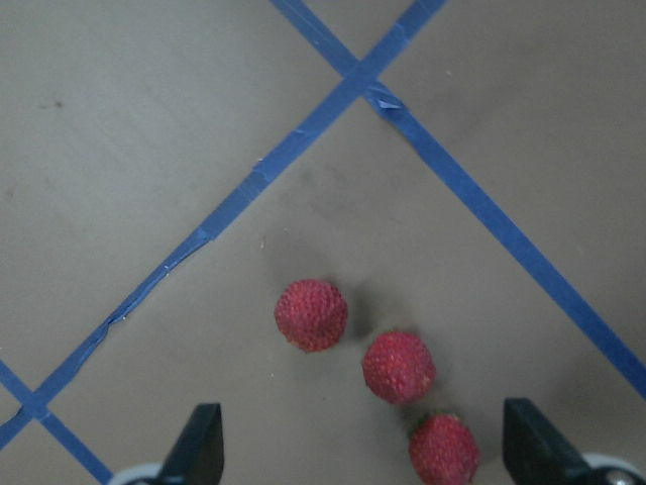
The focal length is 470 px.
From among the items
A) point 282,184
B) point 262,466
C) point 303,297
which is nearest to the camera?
point 303,297

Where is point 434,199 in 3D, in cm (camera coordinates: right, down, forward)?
(5.0, -2.0, 21.1)

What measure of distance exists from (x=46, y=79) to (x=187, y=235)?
9.9cm

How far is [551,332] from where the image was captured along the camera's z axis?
0.705ft

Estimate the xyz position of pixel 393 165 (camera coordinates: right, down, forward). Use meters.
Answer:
(0.031, -0.036, 0.211)

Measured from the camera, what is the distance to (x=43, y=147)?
22.7 cm

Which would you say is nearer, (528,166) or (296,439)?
(528,166)

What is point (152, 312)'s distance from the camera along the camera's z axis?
23.3 centimetres

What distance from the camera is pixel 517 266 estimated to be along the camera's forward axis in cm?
21.2

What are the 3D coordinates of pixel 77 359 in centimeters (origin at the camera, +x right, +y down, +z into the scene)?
(-12.7, 5.9, 24.1)

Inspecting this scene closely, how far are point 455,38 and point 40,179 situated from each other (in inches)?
8.08

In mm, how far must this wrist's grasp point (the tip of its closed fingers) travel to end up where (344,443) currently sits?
84

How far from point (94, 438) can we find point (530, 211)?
0.807ft

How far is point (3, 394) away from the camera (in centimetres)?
24.8

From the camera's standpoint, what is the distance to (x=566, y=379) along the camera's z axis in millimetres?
217

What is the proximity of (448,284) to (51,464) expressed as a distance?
0.231 meters

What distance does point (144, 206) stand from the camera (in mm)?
226

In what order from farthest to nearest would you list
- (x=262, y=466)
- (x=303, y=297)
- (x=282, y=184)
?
(x=262, y=466), (x=282, y=184), (x=303, y=297)

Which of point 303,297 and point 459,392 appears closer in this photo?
point 303,297

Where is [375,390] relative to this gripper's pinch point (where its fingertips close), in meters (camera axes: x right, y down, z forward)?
(0.010, 0.005, 0.042)

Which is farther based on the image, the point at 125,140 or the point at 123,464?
the point at 123,464

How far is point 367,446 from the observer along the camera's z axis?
23.3 cm

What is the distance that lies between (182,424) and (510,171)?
0.202 m

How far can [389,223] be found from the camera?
0.706ft

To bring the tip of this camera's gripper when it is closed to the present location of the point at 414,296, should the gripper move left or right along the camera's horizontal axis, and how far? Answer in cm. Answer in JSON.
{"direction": "right", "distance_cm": 3.0}

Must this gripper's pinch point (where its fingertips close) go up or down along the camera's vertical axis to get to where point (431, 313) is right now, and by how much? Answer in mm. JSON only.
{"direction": "up", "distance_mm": 25}

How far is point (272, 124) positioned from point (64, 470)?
215 mm
